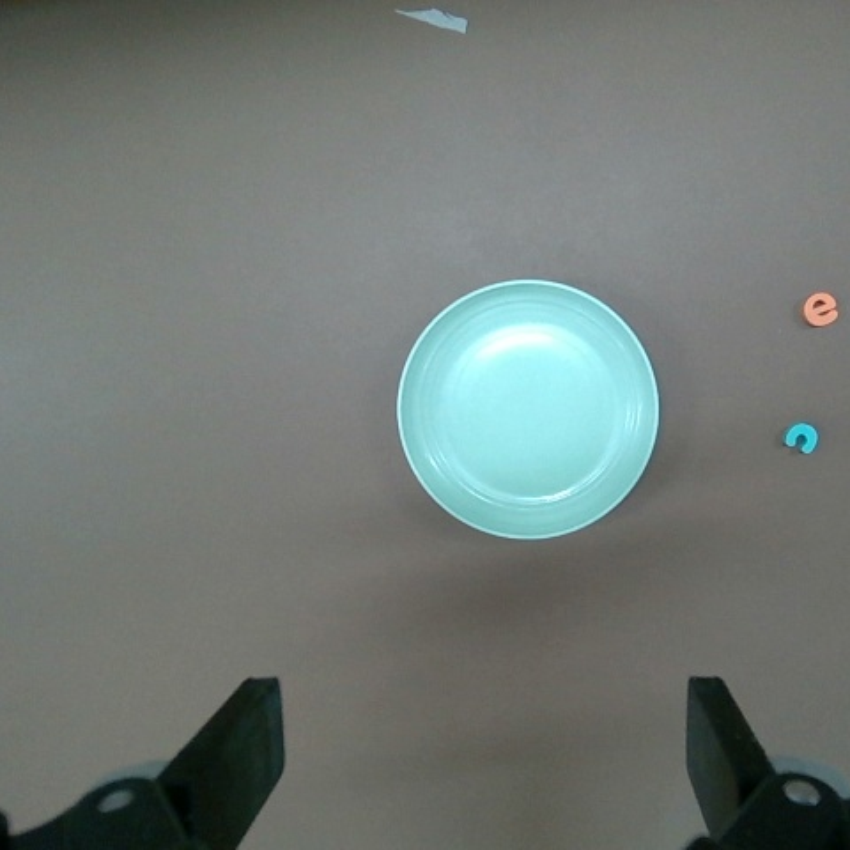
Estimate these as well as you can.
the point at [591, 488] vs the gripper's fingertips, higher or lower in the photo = higher
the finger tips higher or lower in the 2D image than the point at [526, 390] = lower
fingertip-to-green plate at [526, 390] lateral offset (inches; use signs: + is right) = 0.3
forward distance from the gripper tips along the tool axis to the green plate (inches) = 14.9
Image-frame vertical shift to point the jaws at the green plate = up
